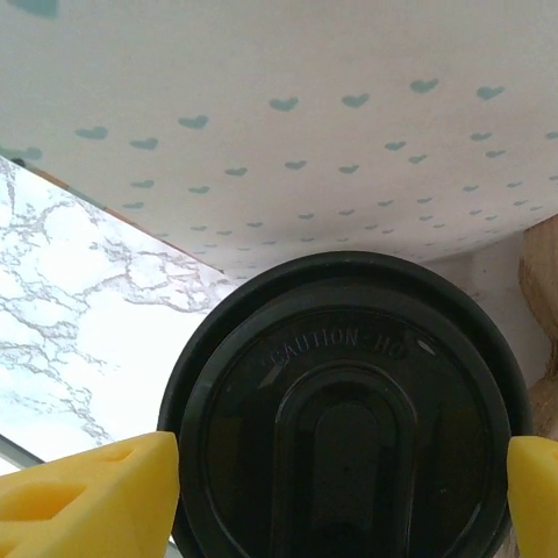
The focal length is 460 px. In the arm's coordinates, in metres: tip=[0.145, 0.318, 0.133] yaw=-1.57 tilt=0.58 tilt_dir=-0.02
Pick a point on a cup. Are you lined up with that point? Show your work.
Cup: at (347, 430)
Spot straight below the gripper: (342, 456)
Gap right in the image ~ 0.001 m
Gap up in the image ~ 0.005 m
Image right, in the arm's axes = (cos(yaw), sin(yaw)) = (cos(-1.57), sin(-1.57)) = (0.001, -1.000)
Image up, in the arm's axes = (-sin(yaw), cos(yaw)) = (1.000, 0.001)
Move = gap right * image right + gap up * image up = 0.001 * (0.001, -1.000) + 0.005 * (1.000, 0.001) = (0.005, -0.001) m
New position = tip + move = (0.145, 0.318) + (0.005, -0.001) = (0.150, 0.317) m
Length of the move = sqrt(0.005**2 + (-0.001)**2) = 0.005 m
Lined up (within 0.02 m)? 0.005 < 0.02, so yes
